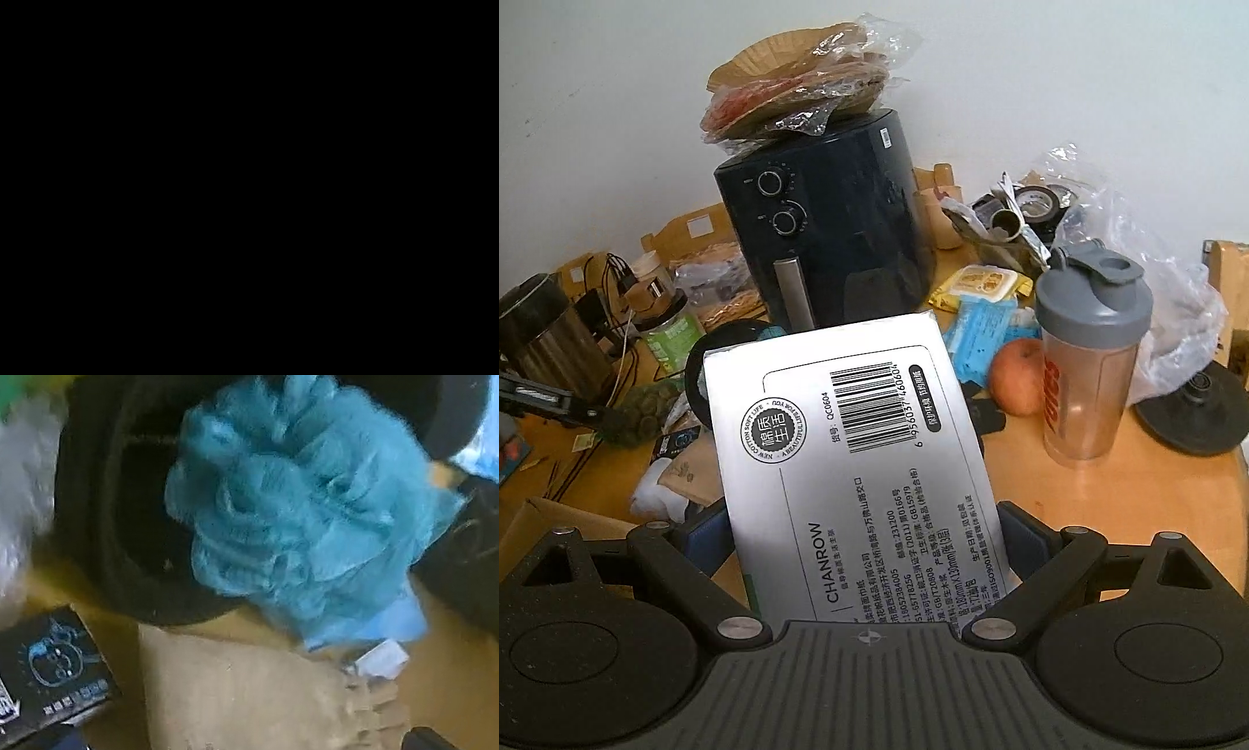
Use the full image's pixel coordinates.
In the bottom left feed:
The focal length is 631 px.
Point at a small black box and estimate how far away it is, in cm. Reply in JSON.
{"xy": [26, 688], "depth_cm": 24.6}
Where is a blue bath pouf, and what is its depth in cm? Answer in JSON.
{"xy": [301, 494], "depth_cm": 25.5}
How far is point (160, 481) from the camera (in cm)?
29.2
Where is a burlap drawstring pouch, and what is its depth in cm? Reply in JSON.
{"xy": [259, 740], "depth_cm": 25.0}
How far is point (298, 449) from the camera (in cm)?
26.6
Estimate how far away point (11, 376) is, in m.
0.32
